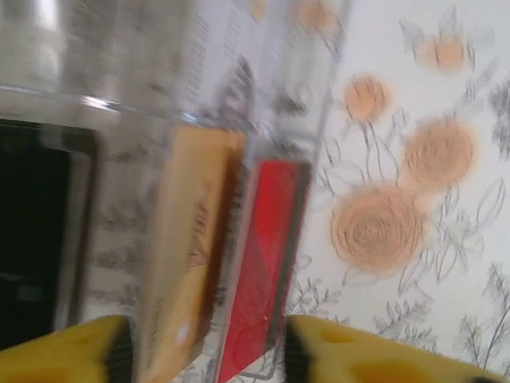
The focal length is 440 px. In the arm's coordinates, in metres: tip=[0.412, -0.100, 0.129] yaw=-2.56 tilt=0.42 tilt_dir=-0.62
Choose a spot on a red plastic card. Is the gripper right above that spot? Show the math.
Red plastic card: at (262, 265)
Going straight down, the gripper lands at: (235, 262)
Error right in the image ≈ 0.008 m
Error up in the image ≈ -0.005 m
Image right, in the arm's axes = (cos(yaw), sin(yaw)) = (cos(-2.56), sin(-2.56)) = (-0.836, -0.549)
Image up, in the arm's axes = (-sin(yaw), cos(yaw)) = (0.549, -0.836)
Move = error right × image right + error up × image up = 0.008 × (-0.836, -0.549) + (-0.005) × (0.549, -0.836) = (-0.009, 0.000) m
New position = tip + move = (0.412, -0.100) + (-0.009, 0.000) = (0.403, -0.100) m
Length of the move = √((-0.009)² + 0.000²) = 0.009 m
Lined up (within 0.02 m)? 0.009 < 0.02, so yes
